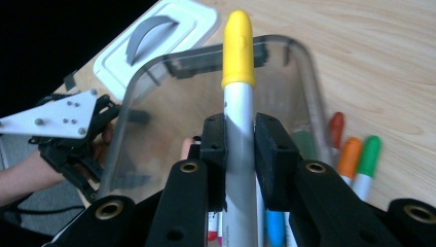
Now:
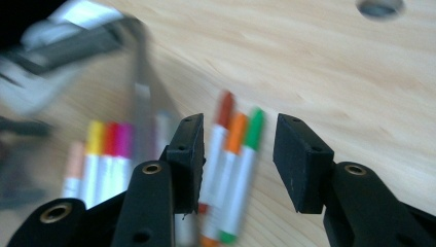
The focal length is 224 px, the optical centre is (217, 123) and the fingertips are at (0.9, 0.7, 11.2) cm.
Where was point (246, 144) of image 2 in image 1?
[362, 172]
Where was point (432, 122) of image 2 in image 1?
out of view
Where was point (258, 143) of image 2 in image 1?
[373, 172]
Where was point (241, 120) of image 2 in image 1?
[356, 146]
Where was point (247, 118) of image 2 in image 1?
[361, 145]
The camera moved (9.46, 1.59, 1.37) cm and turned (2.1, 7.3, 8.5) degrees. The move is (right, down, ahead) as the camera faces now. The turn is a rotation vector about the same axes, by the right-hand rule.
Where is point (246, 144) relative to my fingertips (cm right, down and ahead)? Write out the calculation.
Same point in image 1: (362, 172)
Lens distortion: small
With the camera's turn undone = (362, 172) rotated by (-2.1, -7.3, -8.5) degrees = (331, 158)
Disparity in x = 331 - 246 = 85 px
Pixels from centre = 331 - 217 = 114 px
Depth = (focal length * move right - pixels from centre * move ahead) / disparity = (224 * 9.46 - 114 * 1.37) / 85 = (2119.04 - 156.18) / 85 = 1962.86 / 85 = 23.1 cm
Right of the camera = (x - centre x) * depth / focal length = (246 - 217) * 23.1 / 224 = 3.0 cm
Down from the camera = (y - centre y) * depth / focal length = (144 - 123) * 23.1 / 224 = 2.2 cm
Offset = (right, down, depth) - fingertips = (3.0, 2.2, 23.1) - (0.9, 0.7, 11.2) = (2.1, 1.5, 11.9) cm
If I closed now, would that point be between the fingertips? no
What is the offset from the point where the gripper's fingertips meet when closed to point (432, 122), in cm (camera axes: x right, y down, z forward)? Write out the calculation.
Same point in image 1: out of view, so can't triangulate
Depth by eye: about 20.6 cm
Right of the camera: about 19.9 cm
Down from the camera: about 0.0 cm
Offset = (right, down, depth) - fingertips = (19.9, 0.0, 20.6) - (0.9, 0.7, 11.2) = (19.0, -0.7, 9.4) cm
If I closed now, would that point be between the fingertips? no
